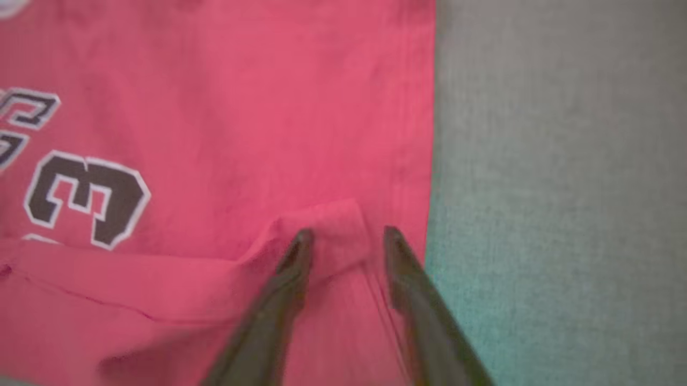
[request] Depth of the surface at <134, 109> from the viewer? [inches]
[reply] 6.0 inches or so.
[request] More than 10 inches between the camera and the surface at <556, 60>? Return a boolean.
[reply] False
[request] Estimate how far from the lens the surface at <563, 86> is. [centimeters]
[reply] I'd estimate 13.2 centimeters.
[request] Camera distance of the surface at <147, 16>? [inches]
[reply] It's roughly 6.3 inches from the lens.
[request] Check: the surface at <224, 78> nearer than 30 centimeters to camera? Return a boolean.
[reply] True
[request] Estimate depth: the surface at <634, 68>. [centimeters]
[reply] Around 13.3 centimeters.
